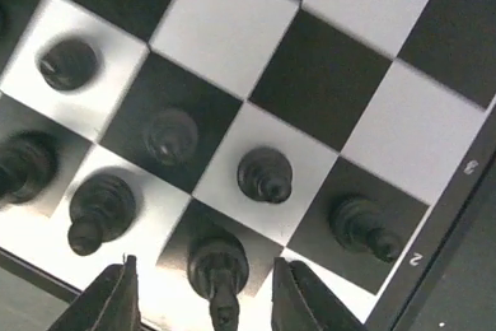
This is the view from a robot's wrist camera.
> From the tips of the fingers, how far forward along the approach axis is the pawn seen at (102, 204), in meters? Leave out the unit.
0.037
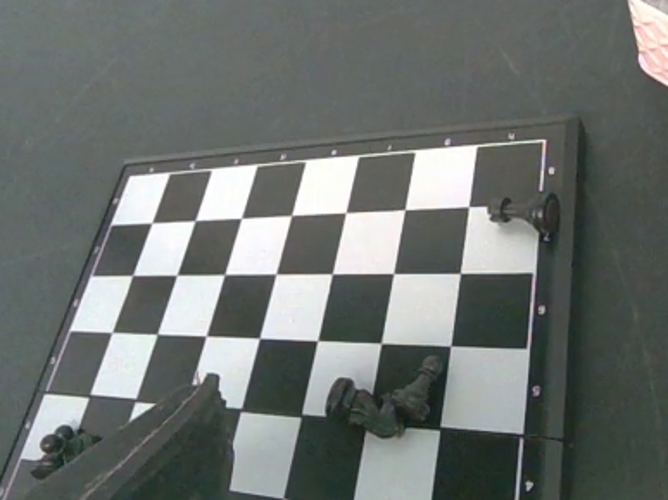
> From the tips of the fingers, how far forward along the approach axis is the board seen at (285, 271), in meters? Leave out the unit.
0.200
